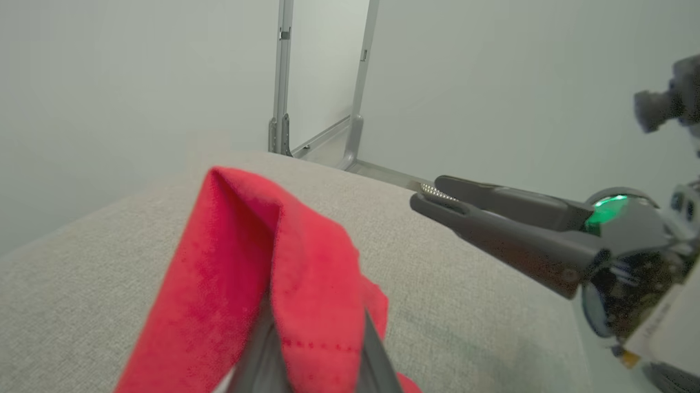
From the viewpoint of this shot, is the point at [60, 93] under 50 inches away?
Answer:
Yes.
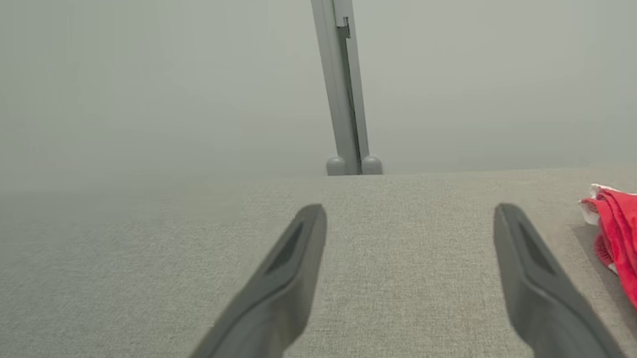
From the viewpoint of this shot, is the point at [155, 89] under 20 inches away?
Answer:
No.
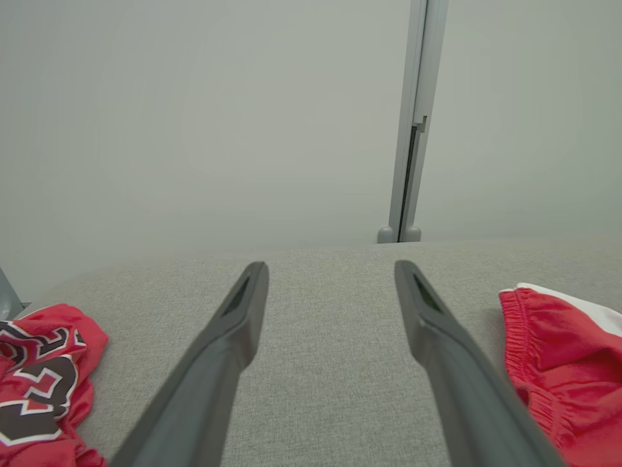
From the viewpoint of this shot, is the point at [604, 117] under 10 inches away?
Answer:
No.
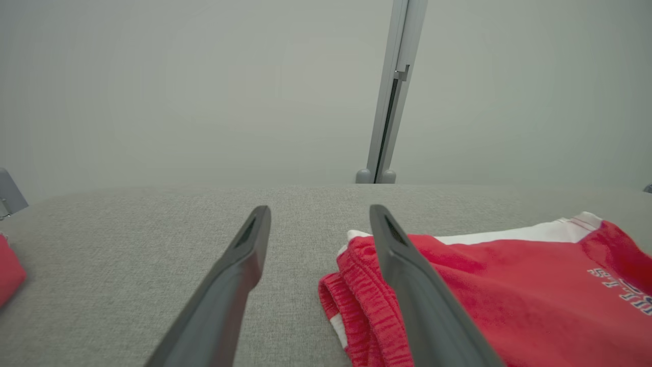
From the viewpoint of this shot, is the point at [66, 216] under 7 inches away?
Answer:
No.
